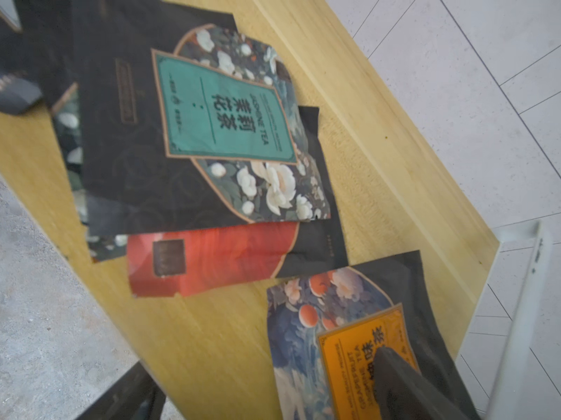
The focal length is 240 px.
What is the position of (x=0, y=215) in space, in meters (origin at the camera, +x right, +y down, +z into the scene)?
(-0.396, 0.007, 0.314)

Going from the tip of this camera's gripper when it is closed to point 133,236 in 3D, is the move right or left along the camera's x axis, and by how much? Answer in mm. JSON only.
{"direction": "left", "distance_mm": 36}

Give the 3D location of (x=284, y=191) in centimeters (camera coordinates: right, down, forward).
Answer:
(0.1, -0.6, 9.2)

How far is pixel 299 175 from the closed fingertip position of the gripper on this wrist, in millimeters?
70

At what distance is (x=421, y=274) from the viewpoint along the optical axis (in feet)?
0.416

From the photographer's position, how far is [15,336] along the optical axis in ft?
0.921

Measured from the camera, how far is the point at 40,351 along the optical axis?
285 millimetres

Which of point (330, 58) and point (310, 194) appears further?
point (330, 58)

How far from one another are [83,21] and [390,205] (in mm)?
147

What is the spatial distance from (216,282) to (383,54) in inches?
15.46

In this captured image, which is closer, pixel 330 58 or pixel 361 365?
pixel 361 365

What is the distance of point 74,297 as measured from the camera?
12.50 inches

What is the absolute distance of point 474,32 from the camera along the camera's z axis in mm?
279

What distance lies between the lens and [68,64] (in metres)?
0.076

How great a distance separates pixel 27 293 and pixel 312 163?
42.5cm

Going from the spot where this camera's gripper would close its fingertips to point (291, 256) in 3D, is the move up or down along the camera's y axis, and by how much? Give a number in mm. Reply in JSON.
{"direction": "up", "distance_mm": 38}

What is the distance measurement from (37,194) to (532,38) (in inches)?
15.83

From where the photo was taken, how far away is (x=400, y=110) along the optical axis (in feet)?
0.550

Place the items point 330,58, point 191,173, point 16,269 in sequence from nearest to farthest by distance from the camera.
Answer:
point 191,173, point 330,58, point 16,269

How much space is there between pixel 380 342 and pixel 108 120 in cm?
12.4

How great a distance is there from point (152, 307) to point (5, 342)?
0.390 meters

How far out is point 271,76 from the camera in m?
0.111

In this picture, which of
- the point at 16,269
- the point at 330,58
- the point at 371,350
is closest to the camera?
the point at 371,350

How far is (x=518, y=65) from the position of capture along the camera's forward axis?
10.56 inches

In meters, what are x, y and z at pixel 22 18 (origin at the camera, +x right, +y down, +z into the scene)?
(-0.082, -0.057, 0.074)

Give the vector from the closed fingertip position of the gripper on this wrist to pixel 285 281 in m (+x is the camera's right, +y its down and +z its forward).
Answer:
(0.005, -0.028, 0.002)

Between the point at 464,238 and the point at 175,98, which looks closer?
the point at 175,98
